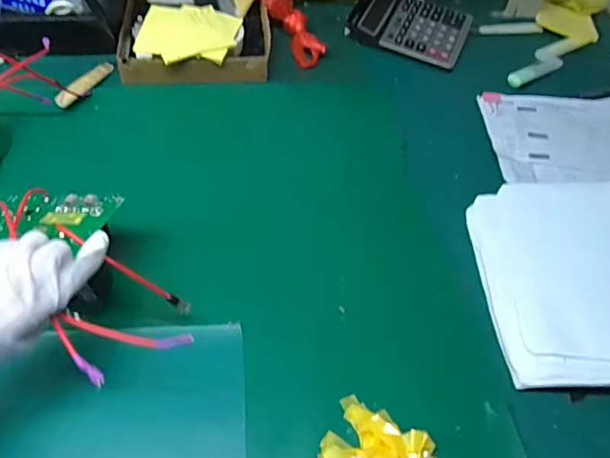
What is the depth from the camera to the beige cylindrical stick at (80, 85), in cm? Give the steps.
Opposite edges: (55, 104), (114, 66)
Actual span across the line of sight ≈ 9.8 cm
Span in the image = √((114 − 55)² + (104 − 66)²) = 70 px
Focal length ≈ 510 px
Distance = focal length × actual span / span in the image = 510 × 9.8 / 70 = 71.4 cm
